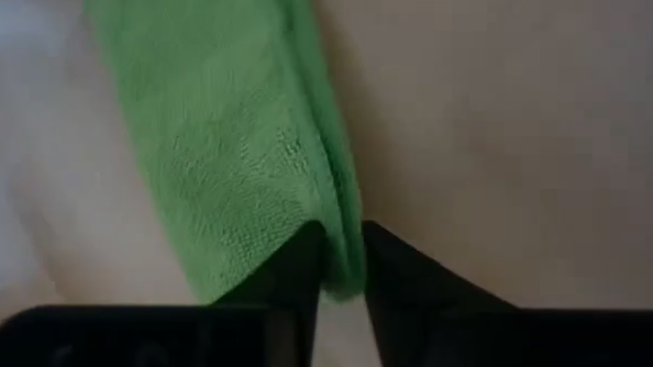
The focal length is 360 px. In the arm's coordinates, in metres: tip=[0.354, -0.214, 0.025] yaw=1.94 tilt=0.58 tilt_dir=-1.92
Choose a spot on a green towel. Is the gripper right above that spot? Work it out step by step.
Green towel: pixel (207, 39)
Going straight down, the gripper lands at: (346, 241)
Gap right in the image ≈ -0.065 m
Gap up in the image ≈ 0.080 m
Image right, in the arm's axes = (cos(yaw), sin(yaw)) = (cos(1.94), sin(1.94)) = (-0.361, 0.933)
Image up, in the arm's axes = (-sin(yaw), cos(yaw)) = (-0.933, -0.361)
Move = gap right × image right + gap up × image up = -0.065 × (-0.361, 0.933) + 0.080 × (-0.933, -0.361) = (-0.051, -0.090) m
New position = tip + move = (0.354, -0.214) + (-0.051, -0.090) = (0.303, -0.304) m
Length of the move = √((-0.051)² + (-0.090)²) = 0.103 m
Lined up (within 0.02 m)? 0.103 ≥ 0.02, so no
